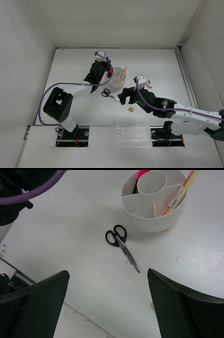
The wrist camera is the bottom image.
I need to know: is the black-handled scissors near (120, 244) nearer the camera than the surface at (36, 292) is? No
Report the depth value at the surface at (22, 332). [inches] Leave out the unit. 2.9
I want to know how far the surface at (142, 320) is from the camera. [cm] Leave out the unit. 32.7
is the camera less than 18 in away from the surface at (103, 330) Yes
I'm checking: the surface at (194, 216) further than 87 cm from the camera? No
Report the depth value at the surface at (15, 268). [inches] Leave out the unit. 20.1
